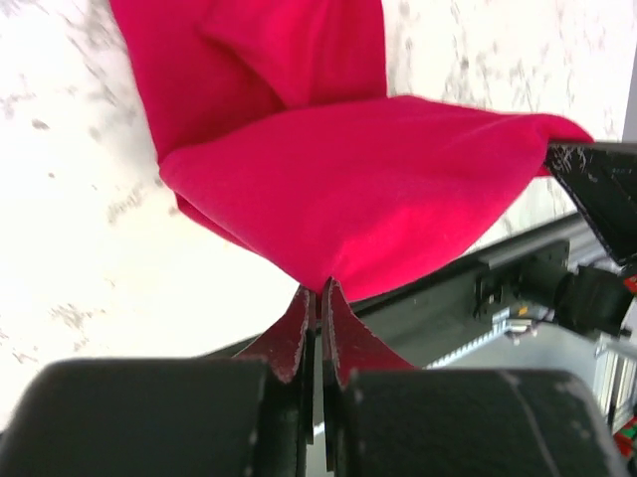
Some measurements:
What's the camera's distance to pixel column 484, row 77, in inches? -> about 17.4 in
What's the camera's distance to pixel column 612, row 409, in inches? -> about 34.7 in
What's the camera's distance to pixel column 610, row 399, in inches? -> about 34.0 in
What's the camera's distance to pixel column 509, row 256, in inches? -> about 21.3 in
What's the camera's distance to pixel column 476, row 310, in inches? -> about 21.1 in
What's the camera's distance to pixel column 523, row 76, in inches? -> about 18.5 in
